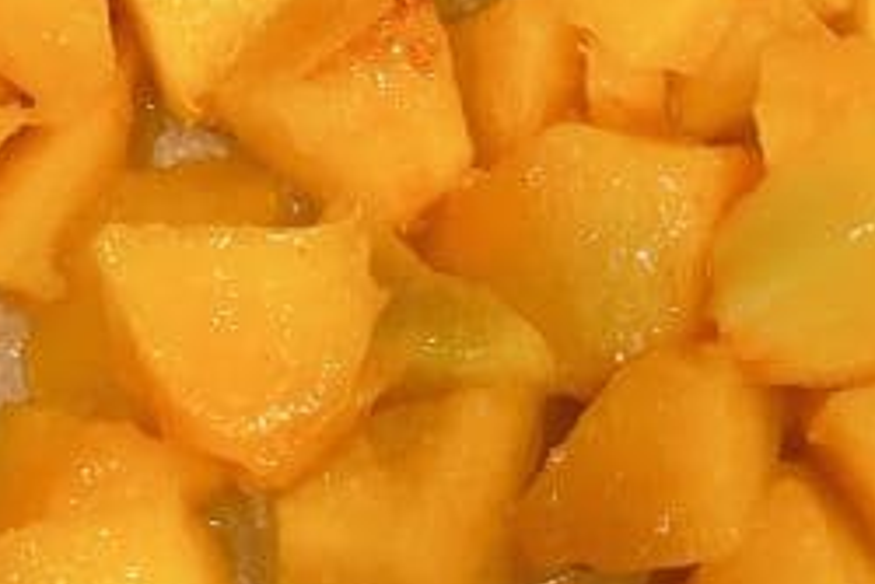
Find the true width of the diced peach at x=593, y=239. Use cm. It measures about 2.3 centimetres.
